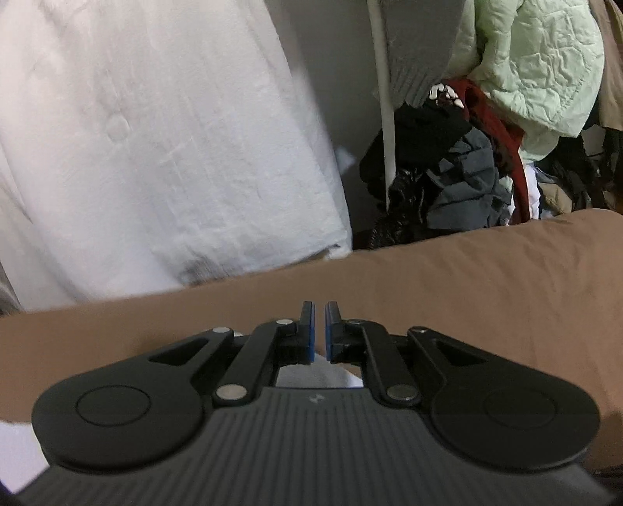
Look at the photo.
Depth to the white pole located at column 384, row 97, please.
Approximately 0.403 m.

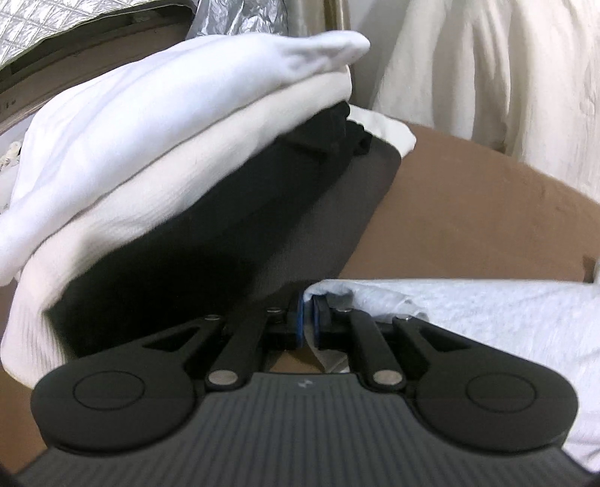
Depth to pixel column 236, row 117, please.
Approximately 0.174 m.

